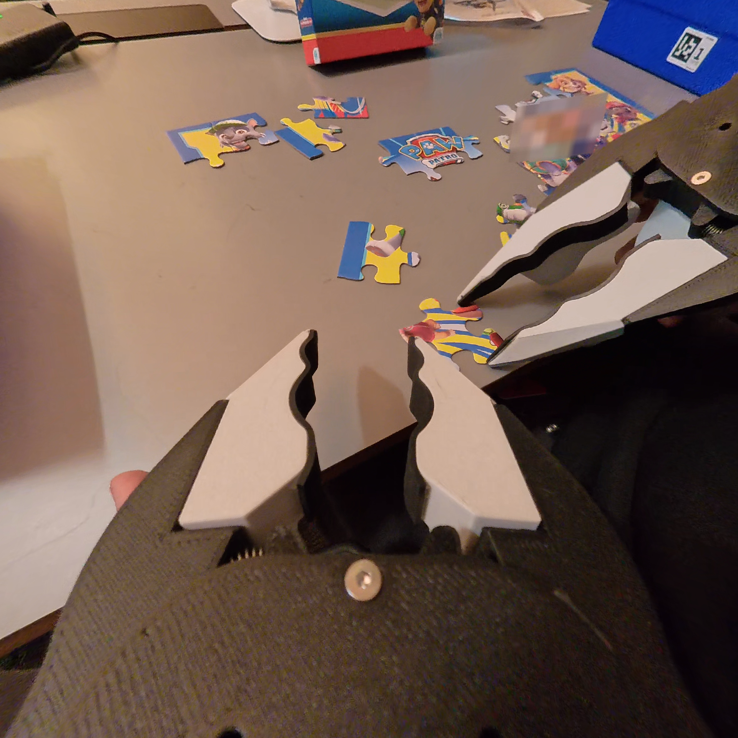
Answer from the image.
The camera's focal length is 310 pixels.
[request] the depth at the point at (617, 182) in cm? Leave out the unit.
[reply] 15.5
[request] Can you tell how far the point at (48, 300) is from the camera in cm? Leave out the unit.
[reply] 19.3
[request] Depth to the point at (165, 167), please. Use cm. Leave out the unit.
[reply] 26.5
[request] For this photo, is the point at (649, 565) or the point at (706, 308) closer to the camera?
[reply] point at (706, 308)
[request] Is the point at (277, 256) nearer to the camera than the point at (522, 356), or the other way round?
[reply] point at (522, 356)
